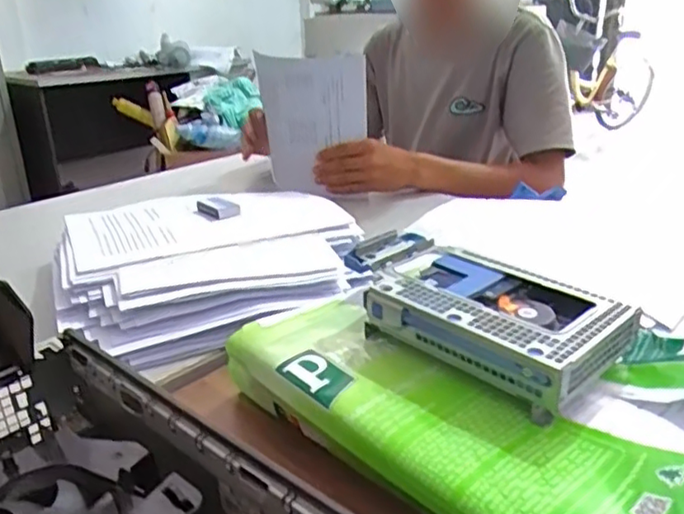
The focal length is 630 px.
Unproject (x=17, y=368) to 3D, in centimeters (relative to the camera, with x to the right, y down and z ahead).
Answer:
(-20.4, 7.0, 39.7)

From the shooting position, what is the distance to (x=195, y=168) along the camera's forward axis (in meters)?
1.248

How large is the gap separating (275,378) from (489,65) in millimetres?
921

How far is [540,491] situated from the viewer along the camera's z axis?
0.335 metres

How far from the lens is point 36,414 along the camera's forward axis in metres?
0.432

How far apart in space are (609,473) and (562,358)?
0.068 m

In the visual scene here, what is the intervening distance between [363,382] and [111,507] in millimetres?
178

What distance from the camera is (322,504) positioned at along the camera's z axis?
278mm

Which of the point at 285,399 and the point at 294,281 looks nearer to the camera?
the point at 285,399

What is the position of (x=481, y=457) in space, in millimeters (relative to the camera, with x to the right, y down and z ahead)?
(80, 115, 363)

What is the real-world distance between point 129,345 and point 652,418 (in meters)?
0.428

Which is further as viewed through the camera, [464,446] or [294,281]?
[294,281]

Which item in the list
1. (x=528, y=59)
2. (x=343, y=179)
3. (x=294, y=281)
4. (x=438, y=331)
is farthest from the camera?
(x=528, y=59)

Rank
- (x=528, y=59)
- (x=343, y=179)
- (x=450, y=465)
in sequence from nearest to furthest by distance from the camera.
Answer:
(x=450, y=465) → (x=343, y=179) → (x=528, y=59)

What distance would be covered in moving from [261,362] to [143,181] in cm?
87.0

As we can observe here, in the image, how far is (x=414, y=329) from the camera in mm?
444

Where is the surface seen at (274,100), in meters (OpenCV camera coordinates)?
(-0.124, -0.287, 1.155)

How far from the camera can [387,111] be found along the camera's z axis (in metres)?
1.373

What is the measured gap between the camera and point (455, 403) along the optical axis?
41.2 cm

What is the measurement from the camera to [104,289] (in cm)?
61.9

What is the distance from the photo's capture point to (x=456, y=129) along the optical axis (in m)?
1.246

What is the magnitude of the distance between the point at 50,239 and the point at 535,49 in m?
0.940

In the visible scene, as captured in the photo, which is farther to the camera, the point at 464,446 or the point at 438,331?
the point at 438,331
